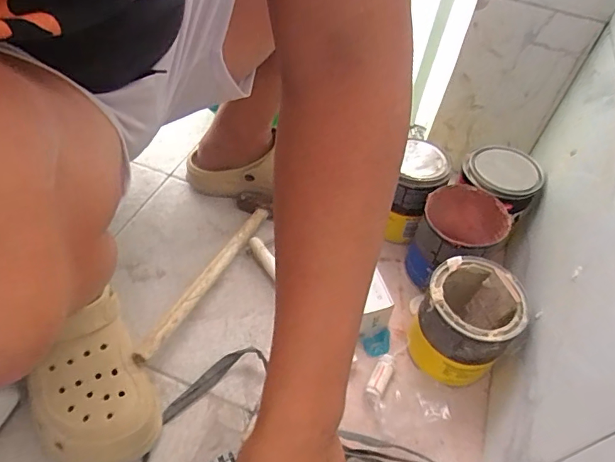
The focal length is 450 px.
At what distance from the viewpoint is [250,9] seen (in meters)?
0.517

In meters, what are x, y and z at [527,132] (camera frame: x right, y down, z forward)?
(0.356, -0.159, 0.728)

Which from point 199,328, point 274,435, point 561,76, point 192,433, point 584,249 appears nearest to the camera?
point 274,435

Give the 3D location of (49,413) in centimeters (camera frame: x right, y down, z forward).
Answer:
(-26.5, 18.8, 46.3)

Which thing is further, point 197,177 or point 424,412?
point 197,177

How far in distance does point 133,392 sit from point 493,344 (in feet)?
1.232

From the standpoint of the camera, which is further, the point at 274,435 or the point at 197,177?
the point at 197,177

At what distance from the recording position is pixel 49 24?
21.8 centimetres

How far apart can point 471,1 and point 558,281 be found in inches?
16.42

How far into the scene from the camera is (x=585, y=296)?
15.87 inches

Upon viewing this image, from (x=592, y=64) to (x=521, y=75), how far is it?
98mm

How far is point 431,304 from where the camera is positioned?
19.34 inches

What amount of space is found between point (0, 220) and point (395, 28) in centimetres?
23.6

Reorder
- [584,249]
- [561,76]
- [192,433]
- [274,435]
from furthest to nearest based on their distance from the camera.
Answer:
1. [561,76]
2. [192,433]
3. [584,249]
4. [274,435]

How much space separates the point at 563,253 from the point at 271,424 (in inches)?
14.84

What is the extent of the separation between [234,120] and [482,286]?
0.420 metres

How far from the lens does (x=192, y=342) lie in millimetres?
578

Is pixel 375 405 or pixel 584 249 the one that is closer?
pixel 584 249

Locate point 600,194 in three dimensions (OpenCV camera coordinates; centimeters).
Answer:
(29.4, -3.7, 45.3)

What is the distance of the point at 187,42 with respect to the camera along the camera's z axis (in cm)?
48.7

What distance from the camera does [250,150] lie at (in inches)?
27.06

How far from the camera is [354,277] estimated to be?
0.968 feet

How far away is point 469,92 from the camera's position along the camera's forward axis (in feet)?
2.373
